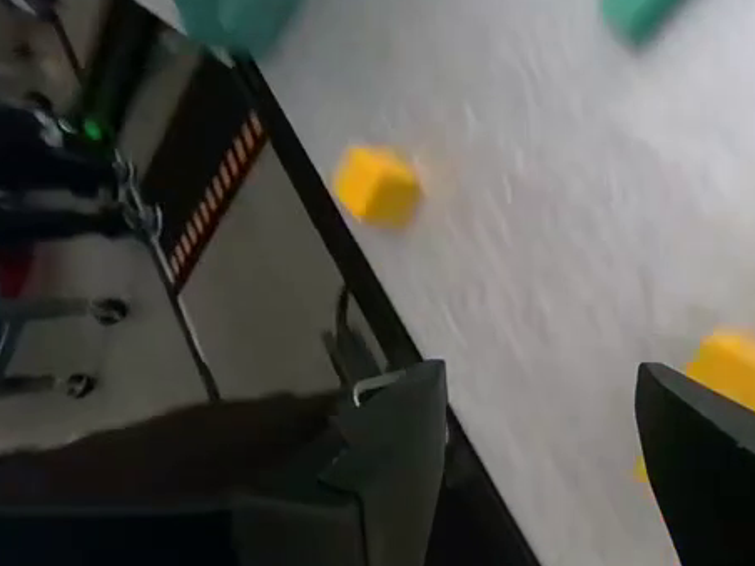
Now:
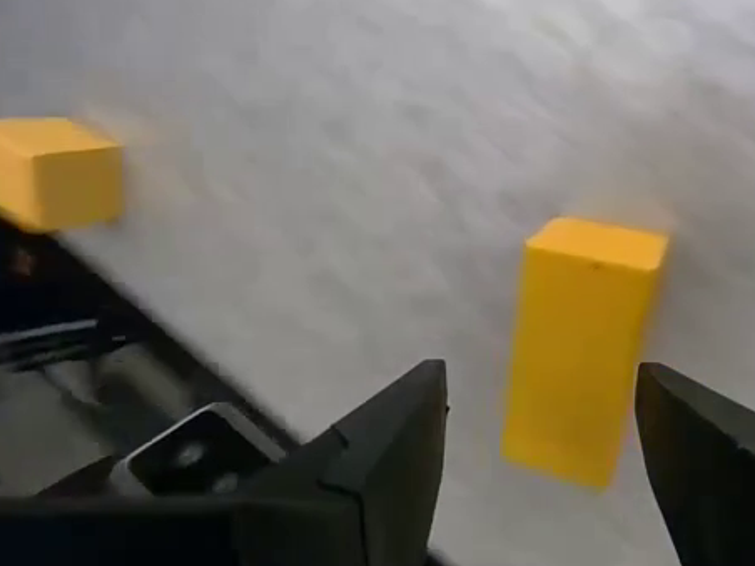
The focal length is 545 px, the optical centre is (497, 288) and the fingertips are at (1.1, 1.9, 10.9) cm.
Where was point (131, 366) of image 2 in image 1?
[360, 323]
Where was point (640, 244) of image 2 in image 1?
out of view
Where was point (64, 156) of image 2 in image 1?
[396, 180]
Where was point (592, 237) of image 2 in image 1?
[747, 349]
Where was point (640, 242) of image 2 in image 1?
out of view
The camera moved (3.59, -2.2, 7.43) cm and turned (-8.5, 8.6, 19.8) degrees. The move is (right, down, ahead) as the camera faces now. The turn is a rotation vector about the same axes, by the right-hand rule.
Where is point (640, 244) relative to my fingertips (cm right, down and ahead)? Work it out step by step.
In image 1: out of view, so can't triangulate
Depth ≈ 12.6 cm
Right of the camera = (x − centre x) × depth / focal length = (640 − 497) × 12.6 / 545 = 3.3 cm
Down from the camera = (y − centre y) × depth / focal length = (244 − 288) × 12.6 / 545 = -1.0 cm
From the fingertips = (right, down, depth) − fingertips = (3.3, -1.0, 12.6) − (1.1, 1.9, 10.9) = (2.2, -2.9, 1.7) cm
Between the fingers? no
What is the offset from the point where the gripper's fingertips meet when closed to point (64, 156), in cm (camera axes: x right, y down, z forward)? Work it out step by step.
In image 1: (396, 180)
Lens distortion: small
Without the rotation = (396, 180) rotated by (8.5, -8.6, -19.8) degrees = (256, 147)
Shift in x = 256 − 64 = 192 px
Pixels from centre = 256 − 497 = -241 px
Depth = (focal length × move right − pixels from centre × move ahead) / shift = (545 × 3.59 − (-241) × 7.43) / 192 = (1956.55 − (-1790.63)) / 192 = 3747.18 / 192 = 19.5 cm
Right of the camera ≈ -15.7 cm
Down from the camera ≈ -4.8 cm
From the fingertips = (right, down, depth) − fingertips = (-15.7, -4.8, 19.5) − (1.1, 1.9, 10.9) = (-16.8, -6.7, 8.6) cm
Between the fingers? no
